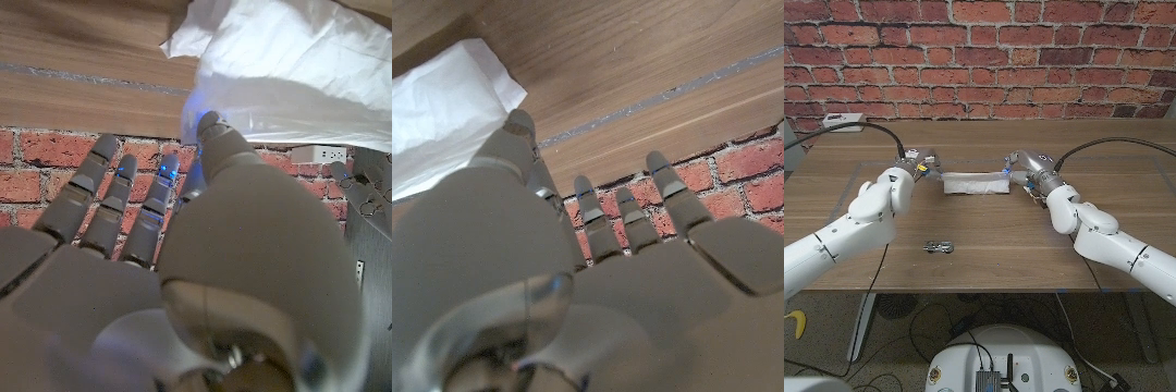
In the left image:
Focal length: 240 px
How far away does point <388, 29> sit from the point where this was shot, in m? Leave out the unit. 0.189
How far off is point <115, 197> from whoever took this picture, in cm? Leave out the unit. 12.9
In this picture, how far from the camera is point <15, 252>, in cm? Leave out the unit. 5.7
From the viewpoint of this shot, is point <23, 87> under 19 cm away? no
